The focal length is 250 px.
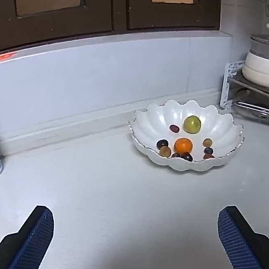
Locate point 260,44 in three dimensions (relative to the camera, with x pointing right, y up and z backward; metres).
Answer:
(0.371, 0.267, -0.639)

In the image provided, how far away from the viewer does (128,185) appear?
0.523m

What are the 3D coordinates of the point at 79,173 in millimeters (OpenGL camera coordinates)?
(-125, -88, -557)

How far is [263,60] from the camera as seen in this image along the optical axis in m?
0.639

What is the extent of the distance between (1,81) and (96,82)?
0.248 m

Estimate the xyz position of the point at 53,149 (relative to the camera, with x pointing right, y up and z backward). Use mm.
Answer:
(-216, -38, -640)

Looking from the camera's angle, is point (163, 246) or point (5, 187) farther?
point (5, 187)

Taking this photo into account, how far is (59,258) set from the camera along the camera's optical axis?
36.6 centimetres

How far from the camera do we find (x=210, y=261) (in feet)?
1.173

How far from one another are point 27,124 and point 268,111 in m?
0.694

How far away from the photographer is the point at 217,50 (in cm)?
77.3

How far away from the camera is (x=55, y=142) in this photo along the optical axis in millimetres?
664

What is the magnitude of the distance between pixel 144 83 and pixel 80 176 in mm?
334

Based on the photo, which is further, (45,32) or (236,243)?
(45,32)

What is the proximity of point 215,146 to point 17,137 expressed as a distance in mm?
518

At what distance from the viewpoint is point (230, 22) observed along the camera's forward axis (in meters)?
0.765

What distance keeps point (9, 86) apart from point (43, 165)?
21.3cm

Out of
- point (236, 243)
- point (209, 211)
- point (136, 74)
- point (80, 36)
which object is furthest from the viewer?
point (136, 74)

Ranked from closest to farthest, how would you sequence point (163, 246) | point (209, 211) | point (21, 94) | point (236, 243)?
point (236, 243)
point (163, 246)
point (209, 211)
point (21, 94)

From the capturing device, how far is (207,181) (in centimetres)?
52.8

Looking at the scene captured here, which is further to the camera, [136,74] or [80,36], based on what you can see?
[136,74]

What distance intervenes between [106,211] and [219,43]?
0.641 meters

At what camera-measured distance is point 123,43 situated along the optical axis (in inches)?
24.82
